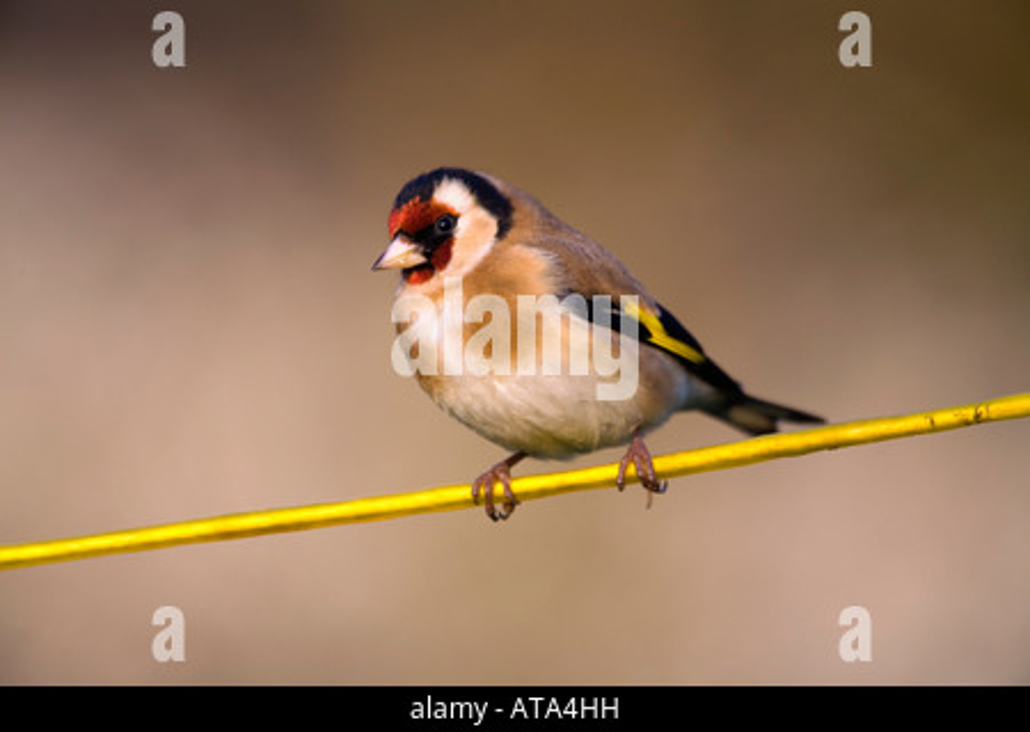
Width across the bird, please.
approx. 64 millimetres
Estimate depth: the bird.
approx. 379 millimetres
